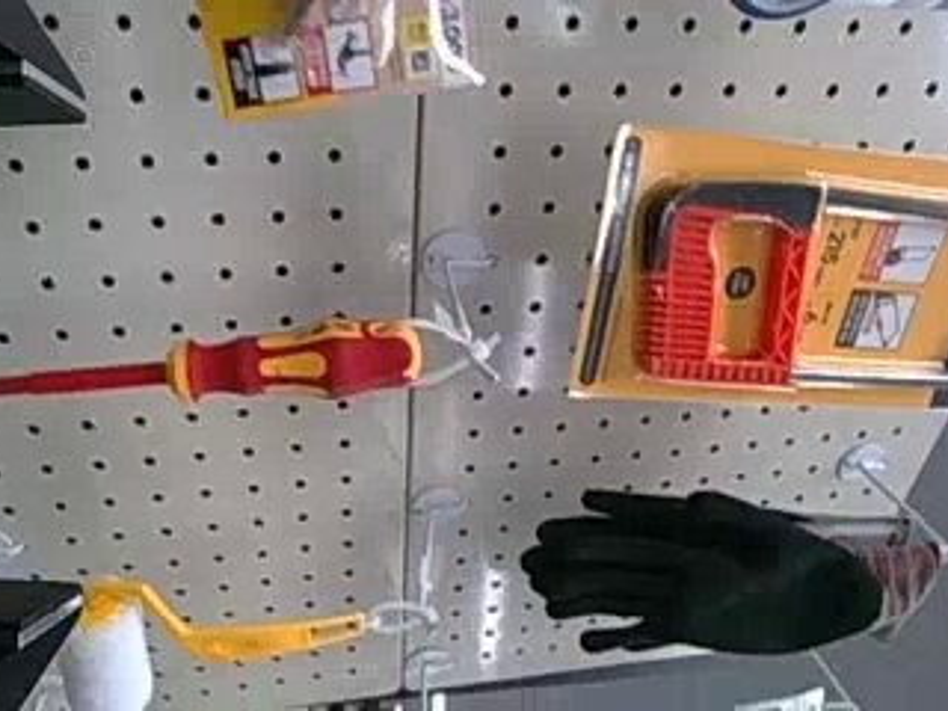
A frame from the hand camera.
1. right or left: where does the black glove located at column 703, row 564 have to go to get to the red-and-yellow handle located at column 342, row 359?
Left
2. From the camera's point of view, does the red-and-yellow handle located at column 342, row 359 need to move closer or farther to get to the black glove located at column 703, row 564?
Farther
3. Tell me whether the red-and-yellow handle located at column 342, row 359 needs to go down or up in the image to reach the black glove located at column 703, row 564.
Down
